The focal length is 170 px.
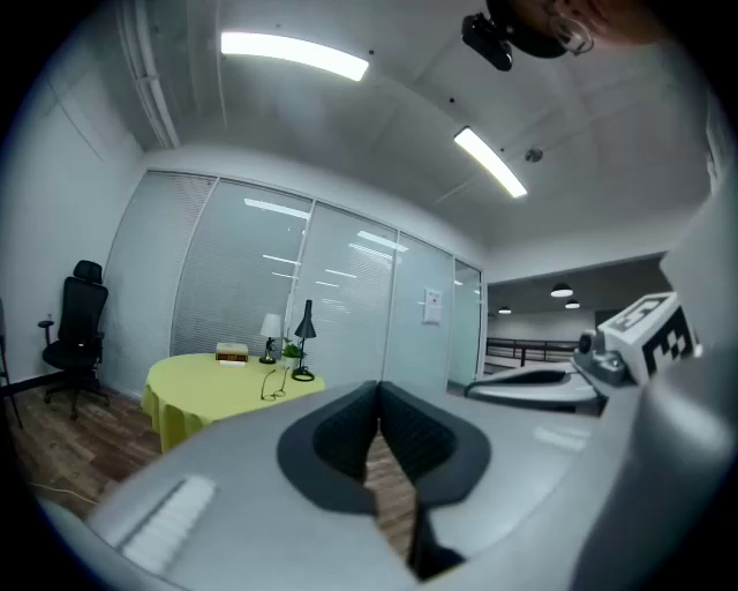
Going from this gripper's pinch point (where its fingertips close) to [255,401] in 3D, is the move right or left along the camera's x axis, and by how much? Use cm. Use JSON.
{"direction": "left", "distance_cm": 50.2}

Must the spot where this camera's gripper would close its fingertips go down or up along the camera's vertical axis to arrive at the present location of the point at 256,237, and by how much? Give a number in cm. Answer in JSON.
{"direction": "up", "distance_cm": 60.4}

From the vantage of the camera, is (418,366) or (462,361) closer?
(418,366)

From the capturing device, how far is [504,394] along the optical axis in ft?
0.327

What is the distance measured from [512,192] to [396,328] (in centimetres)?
238.7

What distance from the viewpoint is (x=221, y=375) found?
709 millimetres

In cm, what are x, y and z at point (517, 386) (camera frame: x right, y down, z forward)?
(11.1, 7.1, 10.2)

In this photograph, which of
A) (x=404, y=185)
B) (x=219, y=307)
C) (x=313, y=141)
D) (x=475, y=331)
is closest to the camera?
(x=219, y=307)

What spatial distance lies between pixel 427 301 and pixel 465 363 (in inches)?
56.48

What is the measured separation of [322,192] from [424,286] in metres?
1.801

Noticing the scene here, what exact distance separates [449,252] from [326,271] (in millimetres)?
2039

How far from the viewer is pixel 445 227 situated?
9.201ft

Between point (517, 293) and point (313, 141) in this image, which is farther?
point (517, 293)

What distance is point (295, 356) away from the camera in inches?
44.24

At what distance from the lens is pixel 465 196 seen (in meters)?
2.996

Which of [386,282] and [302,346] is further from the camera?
[386,282]

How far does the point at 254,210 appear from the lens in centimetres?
146.9

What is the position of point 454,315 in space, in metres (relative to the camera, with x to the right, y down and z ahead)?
(1.340, 0.359, 2.680)

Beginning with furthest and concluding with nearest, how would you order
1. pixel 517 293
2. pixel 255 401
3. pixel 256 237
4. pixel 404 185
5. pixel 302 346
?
pixel 517 293 → pixel 404 185 → pixel 256 237 → pixel 302 346 → pixel 255 401

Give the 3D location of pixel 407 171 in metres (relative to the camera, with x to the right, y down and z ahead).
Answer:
(0.583, -2.061, 2.546)

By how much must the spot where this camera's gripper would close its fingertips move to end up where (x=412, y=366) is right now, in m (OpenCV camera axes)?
(0.500, 0.889, 2.014)

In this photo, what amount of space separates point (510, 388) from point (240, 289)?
71.43 inches

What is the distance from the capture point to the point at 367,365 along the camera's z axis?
72.19 inches

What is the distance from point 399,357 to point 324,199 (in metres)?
2.077

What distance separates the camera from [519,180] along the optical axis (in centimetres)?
156.1

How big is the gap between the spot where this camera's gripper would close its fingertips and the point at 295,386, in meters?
0.966

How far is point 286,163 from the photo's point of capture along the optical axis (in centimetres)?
165.5
